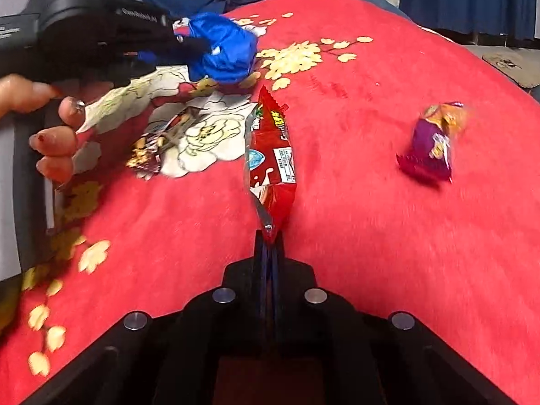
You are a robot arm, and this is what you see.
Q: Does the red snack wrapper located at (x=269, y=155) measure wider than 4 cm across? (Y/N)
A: N
